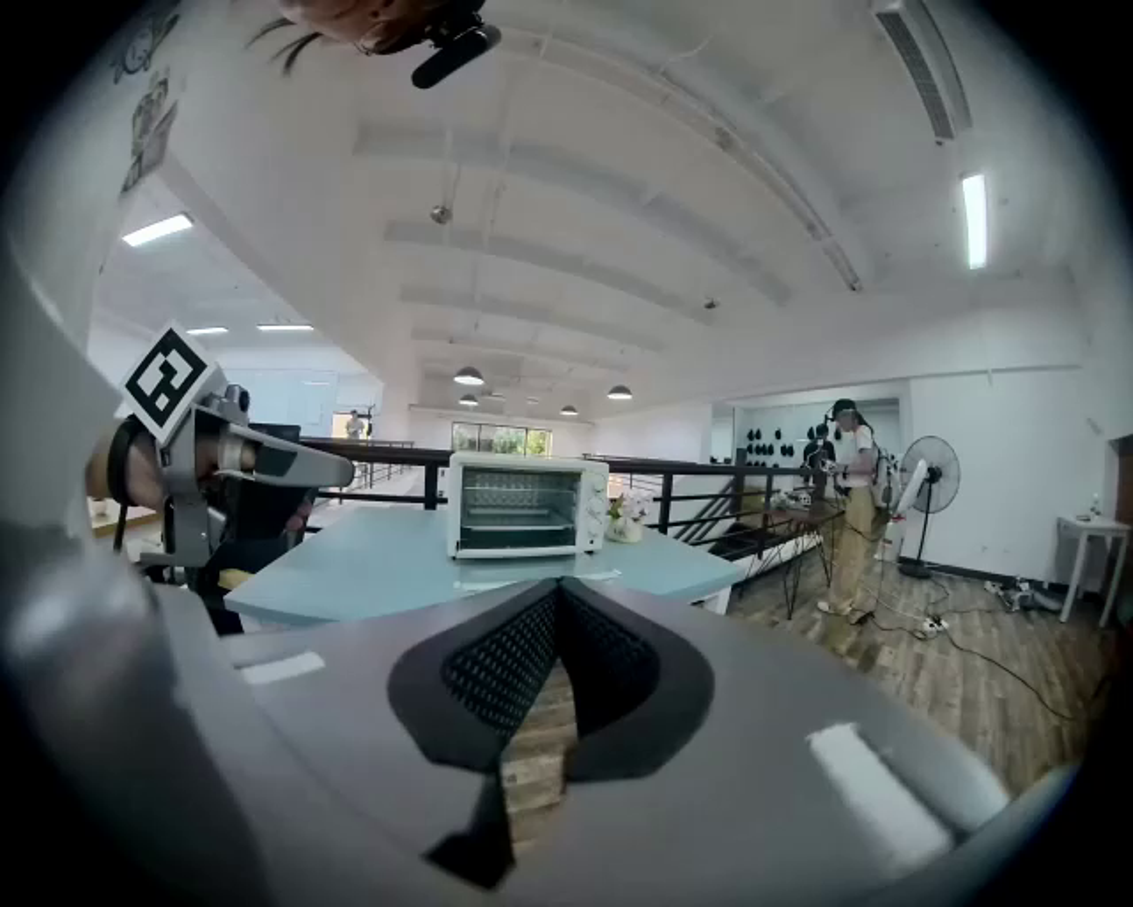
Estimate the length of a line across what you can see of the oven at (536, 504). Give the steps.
True size: about 41.9 cm
Opposite edges: (448, 504), (608, 504)
Apparent size = 608 - 448 = 160 px
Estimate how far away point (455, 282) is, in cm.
353.9
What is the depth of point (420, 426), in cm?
559.8
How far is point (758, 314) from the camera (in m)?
3.623
